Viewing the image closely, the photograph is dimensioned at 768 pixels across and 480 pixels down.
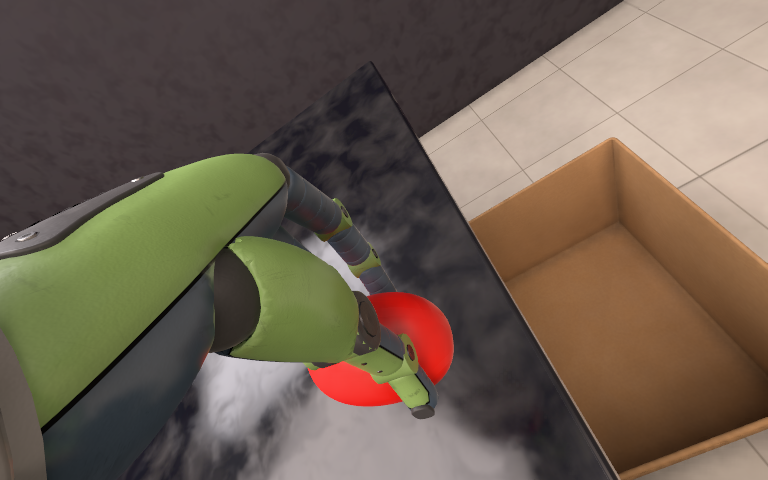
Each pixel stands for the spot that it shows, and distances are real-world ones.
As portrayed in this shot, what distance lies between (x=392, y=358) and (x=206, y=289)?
9.0cm

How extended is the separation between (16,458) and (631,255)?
114.2cm

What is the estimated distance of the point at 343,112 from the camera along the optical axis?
0.540m

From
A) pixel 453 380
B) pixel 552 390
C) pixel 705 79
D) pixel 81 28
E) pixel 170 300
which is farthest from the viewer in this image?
pixel 705 79

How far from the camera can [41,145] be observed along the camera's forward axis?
4.000 ft

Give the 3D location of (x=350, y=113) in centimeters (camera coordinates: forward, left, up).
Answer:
(53.0, 4.7, 17.6)

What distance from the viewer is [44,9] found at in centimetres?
98.3

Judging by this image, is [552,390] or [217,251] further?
[552,390]

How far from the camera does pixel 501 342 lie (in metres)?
0.280

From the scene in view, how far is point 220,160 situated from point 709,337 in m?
1.051

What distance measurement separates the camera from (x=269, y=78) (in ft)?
4.129

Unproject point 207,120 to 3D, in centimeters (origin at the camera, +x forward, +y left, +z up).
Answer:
(130.4, 60.4, 40.9)

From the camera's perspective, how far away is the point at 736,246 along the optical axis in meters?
0.593

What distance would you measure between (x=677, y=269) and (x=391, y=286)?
3.002 feet

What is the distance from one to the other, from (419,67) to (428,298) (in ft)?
4.079

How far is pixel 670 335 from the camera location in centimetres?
84.9

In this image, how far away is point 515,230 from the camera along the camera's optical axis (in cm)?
92.3

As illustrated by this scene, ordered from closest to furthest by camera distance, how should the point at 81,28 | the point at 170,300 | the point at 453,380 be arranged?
the point at 170,300 < the point at 453,380 < the point at 81,28

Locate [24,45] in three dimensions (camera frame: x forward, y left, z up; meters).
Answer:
(1.025, 0.966, 0.523)

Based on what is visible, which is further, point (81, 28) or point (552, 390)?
point (81, 28)

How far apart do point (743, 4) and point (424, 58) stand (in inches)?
37.97

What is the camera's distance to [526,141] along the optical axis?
51.62 inches

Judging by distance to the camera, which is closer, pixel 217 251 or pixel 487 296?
pixel 217 251
